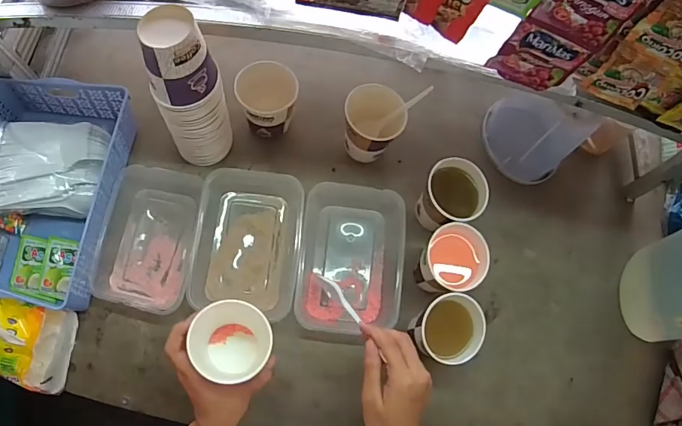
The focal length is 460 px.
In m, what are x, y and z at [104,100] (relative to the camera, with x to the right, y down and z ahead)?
(-0.303, -0.149, 0.534)

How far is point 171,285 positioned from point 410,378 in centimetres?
30.3

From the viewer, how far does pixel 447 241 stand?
2.122ft

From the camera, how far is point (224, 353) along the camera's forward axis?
0.459 metres

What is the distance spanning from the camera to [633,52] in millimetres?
310

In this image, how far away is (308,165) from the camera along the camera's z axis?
617 mm

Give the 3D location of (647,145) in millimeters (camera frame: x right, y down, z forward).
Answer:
(570, -113, 701)

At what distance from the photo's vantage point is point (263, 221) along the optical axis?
1.890 feet

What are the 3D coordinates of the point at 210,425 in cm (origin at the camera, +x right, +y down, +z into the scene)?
(-11.5, 20.6, 39.8)

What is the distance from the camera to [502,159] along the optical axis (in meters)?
0.652

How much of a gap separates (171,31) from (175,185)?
0.846 feet

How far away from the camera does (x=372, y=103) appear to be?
56.5cm

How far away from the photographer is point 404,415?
0.412 meters

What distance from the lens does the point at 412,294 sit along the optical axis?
0.588 metres

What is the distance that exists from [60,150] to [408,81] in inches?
20.38
